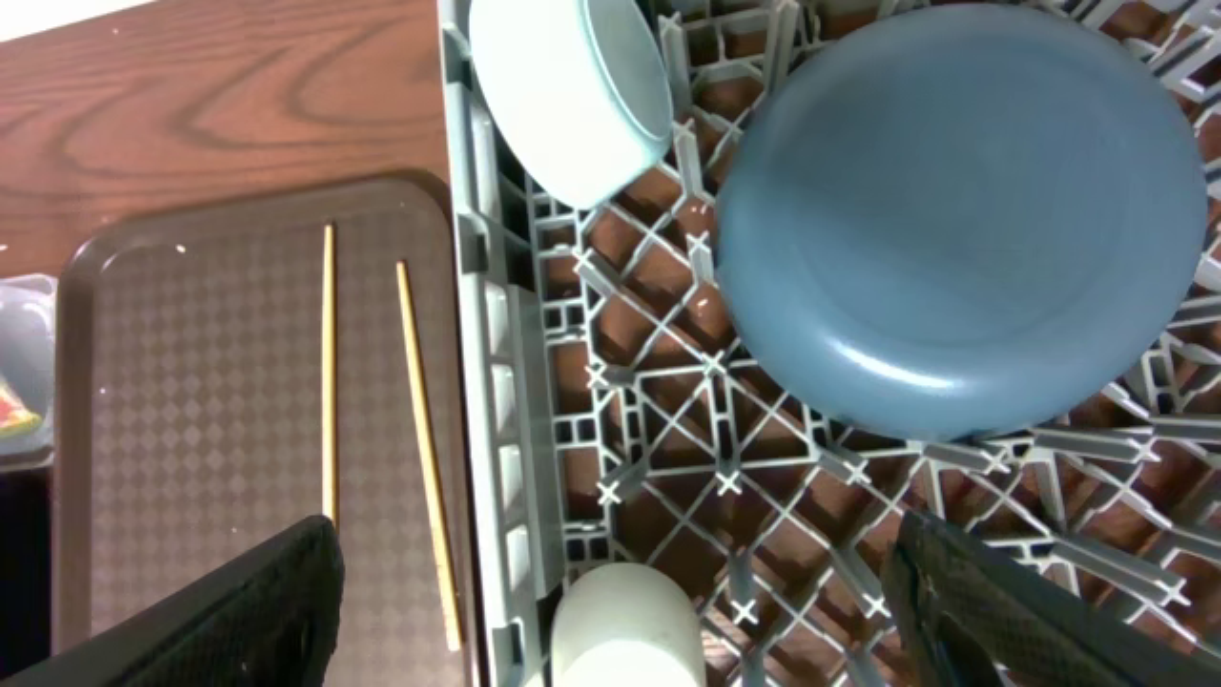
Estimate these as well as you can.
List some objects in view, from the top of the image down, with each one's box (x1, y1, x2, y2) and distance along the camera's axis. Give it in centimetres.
- metal dish rack: [441, 0, 1221, 685]; 35.5 cm
- white bowl: [469, 0, 673, 208]; 25.6 cm
- blue plate: [717, 6, 1206, 441]; 24.3 cm
- brown tray: [53, 179, 481, 685]; 42.0 cm
- wooden chopstick: [397, 261, 462, 651]; 38.3 cm
- white cup: [551, 563, 706, 687]; 24.6 cm

